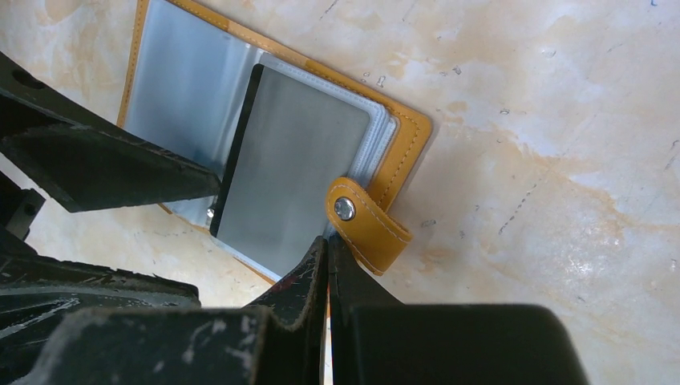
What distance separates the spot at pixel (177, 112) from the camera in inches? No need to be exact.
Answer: 7
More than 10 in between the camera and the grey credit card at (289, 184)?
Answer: no
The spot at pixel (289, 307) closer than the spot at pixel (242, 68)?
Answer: yes
